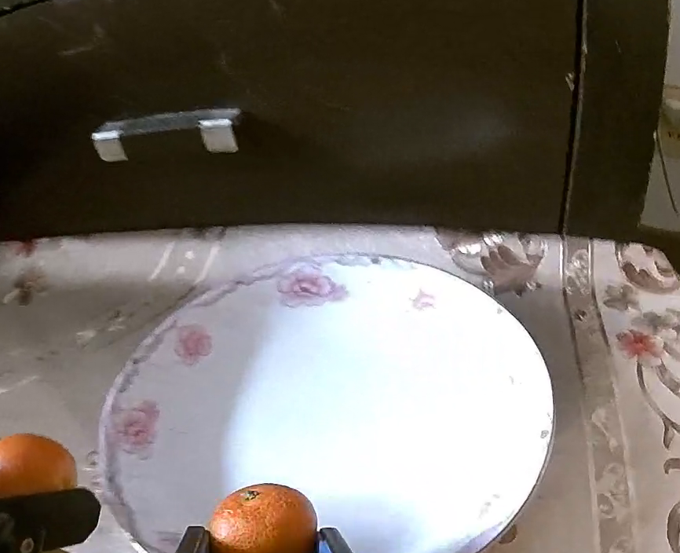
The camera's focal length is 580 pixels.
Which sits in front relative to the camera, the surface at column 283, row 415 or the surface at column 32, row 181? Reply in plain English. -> Weighing the surface at column 283, row 415 against the surface at column 32, row 181 for camera distance, the nearer is the surface at column 283, row 415.
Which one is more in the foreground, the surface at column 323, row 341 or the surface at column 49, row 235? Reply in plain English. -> Of the surface at column 323, row 341 and the surface at column 49, row 235, the one in front from the camera's view is the surface at column 323, row 341.
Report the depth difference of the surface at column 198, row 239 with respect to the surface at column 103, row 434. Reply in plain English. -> The surface at column 198, row 239 sits deeper in the scene than the surface at column 103, row 434, by 148 mm.
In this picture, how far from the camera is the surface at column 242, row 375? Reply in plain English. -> The camera is separated from the surface at column 242, row 375 by 274 mm.
